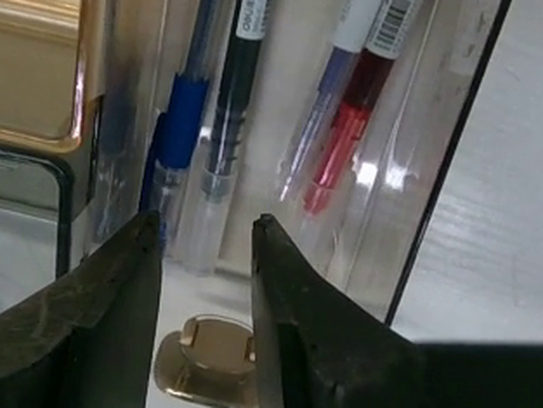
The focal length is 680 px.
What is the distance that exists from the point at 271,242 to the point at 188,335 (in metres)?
0.098

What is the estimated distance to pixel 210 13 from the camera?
18.7 centimetres

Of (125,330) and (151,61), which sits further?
(151,61)

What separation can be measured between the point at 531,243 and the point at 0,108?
0.166 m

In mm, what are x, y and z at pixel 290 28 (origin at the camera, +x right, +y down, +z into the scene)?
(5, -50, 193)

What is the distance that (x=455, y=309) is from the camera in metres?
0.241

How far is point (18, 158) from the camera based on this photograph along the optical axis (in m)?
0.144

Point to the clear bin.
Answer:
(462, 16)

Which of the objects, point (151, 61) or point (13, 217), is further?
point (13, 217)

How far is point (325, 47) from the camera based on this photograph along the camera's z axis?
7.66 inches

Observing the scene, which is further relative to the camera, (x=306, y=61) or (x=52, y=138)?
(x=306, y=61)

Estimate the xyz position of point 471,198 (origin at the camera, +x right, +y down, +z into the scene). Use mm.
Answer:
(62, -2, 218)

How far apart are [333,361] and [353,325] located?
0.047 ft

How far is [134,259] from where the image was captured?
4.53 inches

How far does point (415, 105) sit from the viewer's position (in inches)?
7.96

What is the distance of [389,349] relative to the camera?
0.077 meters

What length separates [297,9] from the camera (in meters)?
0.190

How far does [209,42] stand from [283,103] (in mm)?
29
